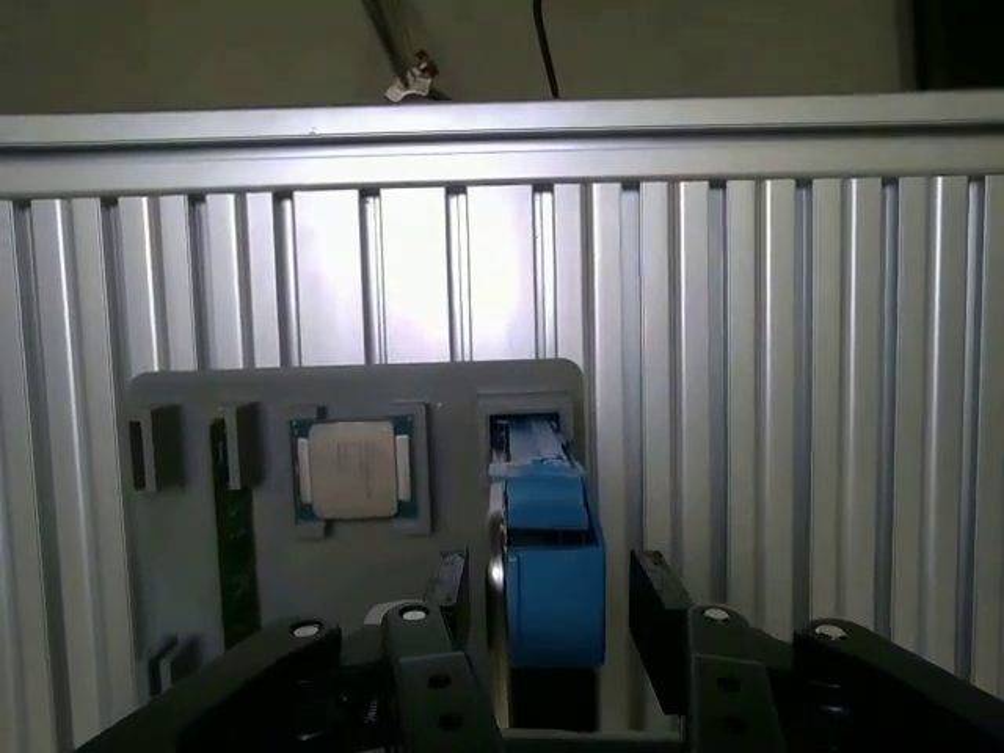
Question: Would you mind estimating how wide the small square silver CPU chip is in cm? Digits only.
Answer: 3.7

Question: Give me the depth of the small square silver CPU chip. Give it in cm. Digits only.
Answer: 26.6

